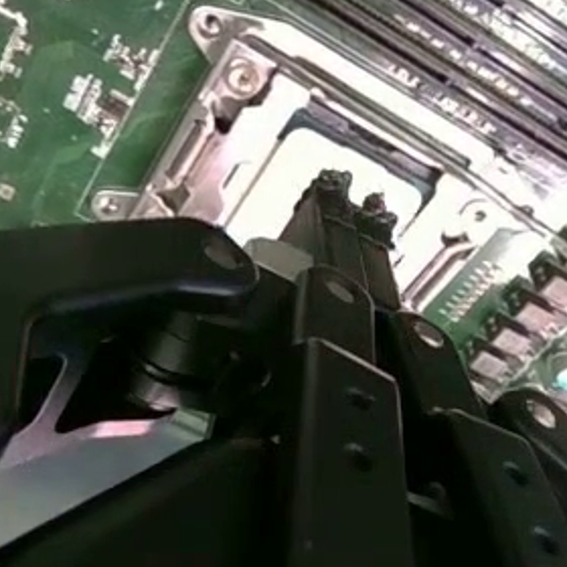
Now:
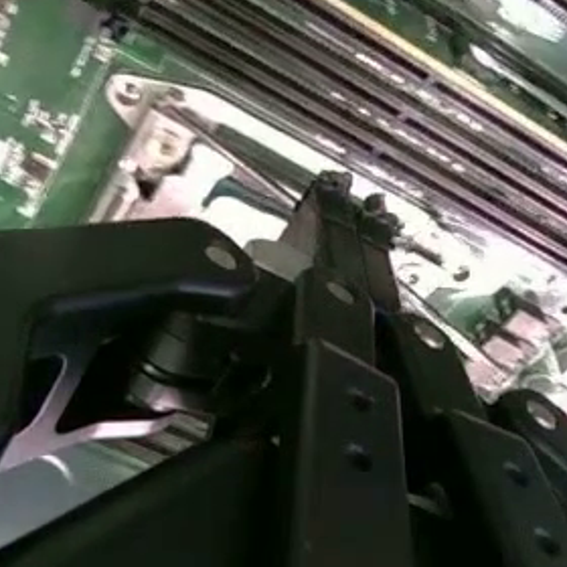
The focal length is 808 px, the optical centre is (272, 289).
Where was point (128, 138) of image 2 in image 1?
[208, 72]
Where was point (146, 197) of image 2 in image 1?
[222, 131]
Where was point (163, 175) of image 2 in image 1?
[240, 107]
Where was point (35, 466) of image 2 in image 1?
hidden
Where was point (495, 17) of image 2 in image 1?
out of view
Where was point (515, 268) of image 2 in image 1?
out of view
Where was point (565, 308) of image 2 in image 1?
out of view
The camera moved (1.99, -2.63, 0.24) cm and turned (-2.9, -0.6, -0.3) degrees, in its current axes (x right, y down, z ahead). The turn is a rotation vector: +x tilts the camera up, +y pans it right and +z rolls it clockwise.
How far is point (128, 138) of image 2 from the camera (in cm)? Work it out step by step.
Match in image 1: (208, 72)
Lens distortion: small
Without the rotation = (208, 72) rotated by (2.9, 0.6, 0.3) degrees = (217, 27)
Disparity in y = 27 − 138 = -111 px
Pixels from centre = 27 − 289 = -262 px
Depth = (focal length × move down − pixels from centre × move ahead) / disparity = (808 × (-2.63) − (-262) × 0.24) / (-111) = (-2125.04 − (-62.88)) / (-111) = -2062.16 / (-111) = 18.6 cm
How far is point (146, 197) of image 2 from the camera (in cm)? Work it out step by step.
Match in image 1: (222, 131)
Lens distortion: small
Without the rotation = (222, 131) rotated by (2.9, 0.6, 0.3) degrees = (231, 88)
Disparity in y = 88 − 197 = -109 px
Pixels from centre = 88 − 289 = -201 px
Depth = (focal length × move down − pixels from centre × move ahead) / disparity = (808 × (-2.63) − (-201) × 0.24) / (-109) = (-2125.04 − (-48.24)) / (-109) = -2076.8 / (-109) = 19.1 cm
